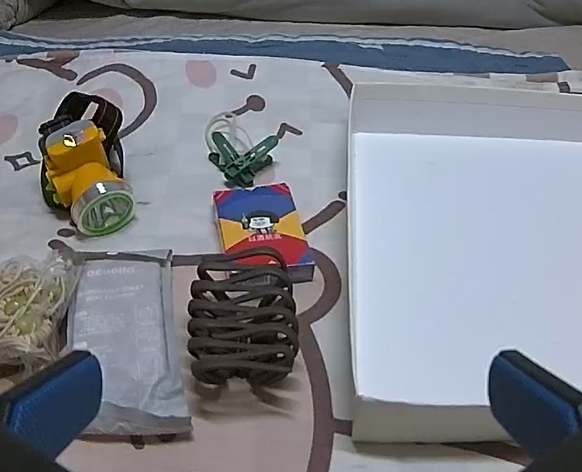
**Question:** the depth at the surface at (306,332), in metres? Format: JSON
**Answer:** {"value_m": 0.386}

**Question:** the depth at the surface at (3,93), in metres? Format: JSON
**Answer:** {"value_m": 0.566}

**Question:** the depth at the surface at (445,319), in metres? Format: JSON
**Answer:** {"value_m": 0.389}

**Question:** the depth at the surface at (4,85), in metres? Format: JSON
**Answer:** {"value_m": 0.574}

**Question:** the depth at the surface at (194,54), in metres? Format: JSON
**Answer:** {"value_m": 0.587}

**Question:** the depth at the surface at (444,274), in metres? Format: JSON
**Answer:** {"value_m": 0.418}

